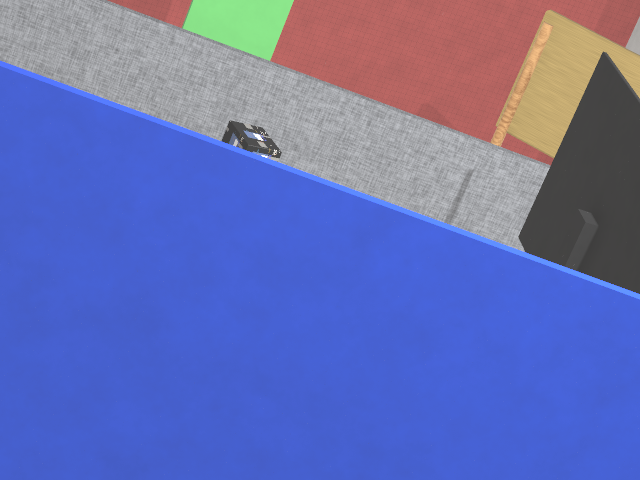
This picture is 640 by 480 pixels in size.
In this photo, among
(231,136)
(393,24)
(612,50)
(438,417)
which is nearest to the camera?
(438,417)

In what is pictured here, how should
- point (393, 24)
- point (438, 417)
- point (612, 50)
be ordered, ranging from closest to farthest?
1. point (438, 417)
2. point (612, 50)
3. point (393, 24)

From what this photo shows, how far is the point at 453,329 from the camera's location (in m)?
2.737

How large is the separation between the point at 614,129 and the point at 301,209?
901mm

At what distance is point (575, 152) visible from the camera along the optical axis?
3.540 metres

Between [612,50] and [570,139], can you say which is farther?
[612,50]

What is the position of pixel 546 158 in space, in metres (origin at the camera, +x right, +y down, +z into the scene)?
(0.733, -0.264, 6.609)

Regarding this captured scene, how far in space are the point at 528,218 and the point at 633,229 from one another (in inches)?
19.14

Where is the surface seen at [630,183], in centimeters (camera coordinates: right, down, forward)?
(49.6, -9.0, 326.3)

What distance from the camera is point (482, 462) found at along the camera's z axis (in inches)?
110.68

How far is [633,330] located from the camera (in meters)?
2.737

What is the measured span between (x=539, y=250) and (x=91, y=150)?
1153mm

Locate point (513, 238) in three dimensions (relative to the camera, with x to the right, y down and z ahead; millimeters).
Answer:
(390, -3, 4118)

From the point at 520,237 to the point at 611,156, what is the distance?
35.2 cm

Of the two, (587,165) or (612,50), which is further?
(612,50)

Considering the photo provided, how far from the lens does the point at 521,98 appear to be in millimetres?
5053

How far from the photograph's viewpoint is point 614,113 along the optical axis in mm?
3420

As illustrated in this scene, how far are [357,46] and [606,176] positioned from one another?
116.33 inches

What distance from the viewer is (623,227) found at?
3236 millimetres

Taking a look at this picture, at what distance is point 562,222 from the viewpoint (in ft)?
11.480

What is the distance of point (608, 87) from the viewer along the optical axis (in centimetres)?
348.3

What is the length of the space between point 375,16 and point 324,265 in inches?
141.90

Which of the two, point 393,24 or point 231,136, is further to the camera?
point 393,24
